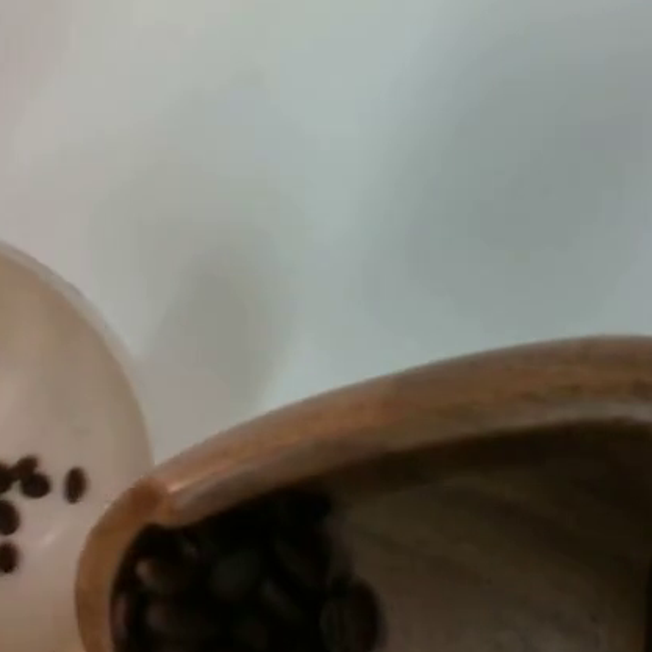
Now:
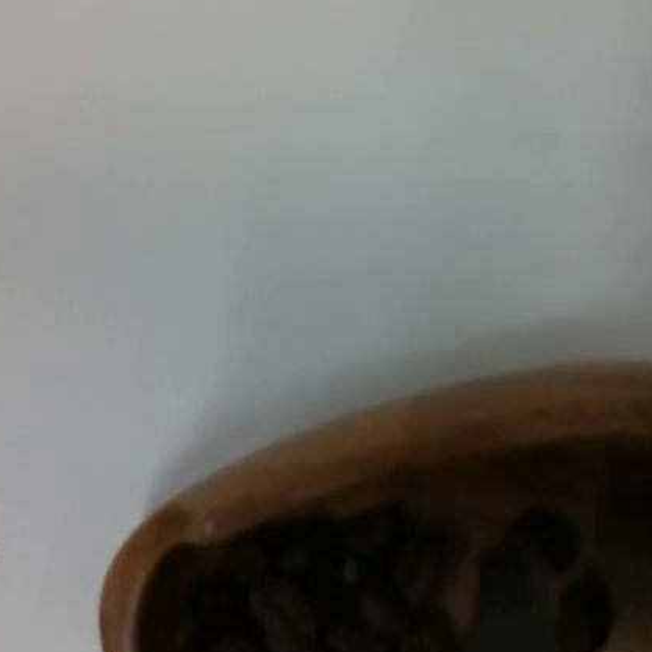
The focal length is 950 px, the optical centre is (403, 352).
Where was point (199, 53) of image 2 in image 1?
[500, 264]
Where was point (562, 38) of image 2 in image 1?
[637, 299]
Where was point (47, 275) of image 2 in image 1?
[417, 329]
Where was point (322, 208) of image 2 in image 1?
[532, 334]
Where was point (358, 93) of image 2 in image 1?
[557, 296]
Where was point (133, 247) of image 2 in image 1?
[454, 328]
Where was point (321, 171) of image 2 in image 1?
[535, 320]
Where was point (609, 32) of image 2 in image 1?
out of view
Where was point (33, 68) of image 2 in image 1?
[434, 250]
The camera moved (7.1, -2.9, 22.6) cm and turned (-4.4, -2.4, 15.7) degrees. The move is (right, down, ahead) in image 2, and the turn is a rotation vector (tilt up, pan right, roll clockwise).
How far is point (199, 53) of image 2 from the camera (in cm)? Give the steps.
Same point in image 1: (500, 264)
Lens distortion: small
Corrected for the turn = (500, 264) rotated by (4.4, 2.4, -15.7) degrees = (503, 161)
Shift in x = 503 - 199 = 304 px
Pixels from centre = 503 - 403 = 100 px
Depth = (focal length * move right - pixels from centre * move ahead) / shift = (950 * 7.1 - 100 * 22.6) / 304 = (6745 - 2260) / 304 = 4485 / 304 = 14.8 cm
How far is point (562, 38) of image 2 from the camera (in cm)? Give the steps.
Same point in image 1: (637, 299)
Lens distortion: small
Corrected for the turn = (637, 299) rotated by (4.4, 2.4, -15.7) degrees = (648, 157)
Shift in y = 157 - 38 = 119 px
Pixels from centre = 157 - 352 = -195 px
Depth = (focal length * move down - pixels from centre * move ahead) / shift = (950 * (-2.9) - (-195) * 22.6) / 119 = (-2755 - (-4407)) / 119 = 1652 / 119 = 13.9 cm
